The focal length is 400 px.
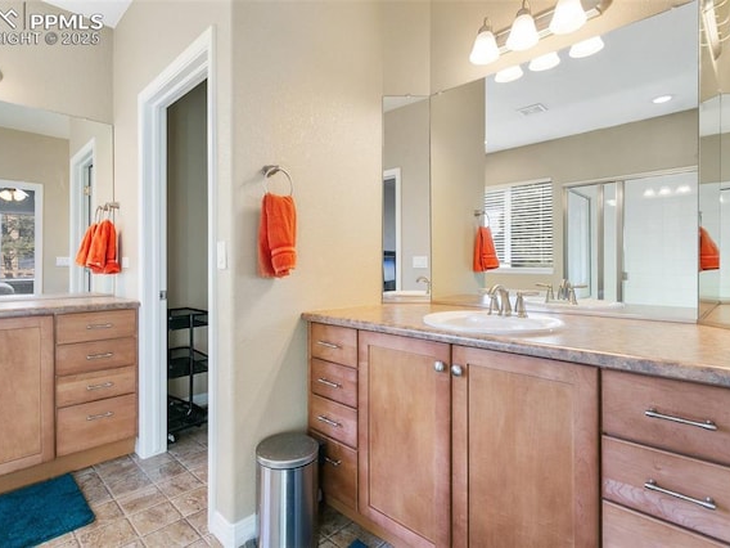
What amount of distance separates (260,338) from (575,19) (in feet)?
6.02

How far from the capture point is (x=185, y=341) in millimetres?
3070

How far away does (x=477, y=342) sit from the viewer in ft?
4.00

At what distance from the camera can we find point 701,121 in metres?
1.49

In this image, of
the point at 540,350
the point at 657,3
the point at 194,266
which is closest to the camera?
the point at 540,350

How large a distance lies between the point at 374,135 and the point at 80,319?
190cm

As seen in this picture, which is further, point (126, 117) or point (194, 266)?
point (194, 266)

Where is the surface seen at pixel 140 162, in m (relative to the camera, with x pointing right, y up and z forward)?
(-1.31, 0.65, 2.27)

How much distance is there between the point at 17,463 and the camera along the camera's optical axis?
190cm

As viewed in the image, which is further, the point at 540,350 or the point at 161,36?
the point at 161,36

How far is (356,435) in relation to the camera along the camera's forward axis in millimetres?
1607

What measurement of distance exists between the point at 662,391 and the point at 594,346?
0.18m

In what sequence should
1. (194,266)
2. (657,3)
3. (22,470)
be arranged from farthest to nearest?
(194,266), (22,470), (657,3)

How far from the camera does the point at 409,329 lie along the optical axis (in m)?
1.39

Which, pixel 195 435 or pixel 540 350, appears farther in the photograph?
pixel 195 435

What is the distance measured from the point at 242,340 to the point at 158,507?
98 centimetres

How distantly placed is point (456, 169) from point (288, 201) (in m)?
1.00

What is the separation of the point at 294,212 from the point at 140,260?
1.20 metres

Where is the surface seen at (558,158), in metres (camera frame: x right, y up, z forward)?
(0.87, 0.52, 1.81)

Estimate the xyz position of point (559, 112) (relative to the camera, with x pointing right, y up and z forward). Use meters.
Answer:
(0.88, 0.73, 1.81)

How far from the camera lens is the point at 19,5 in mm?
2301

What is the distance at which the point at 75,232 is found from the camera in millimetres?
2480

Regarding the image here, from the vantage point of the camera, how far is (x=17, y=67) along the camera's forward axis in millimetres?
2299
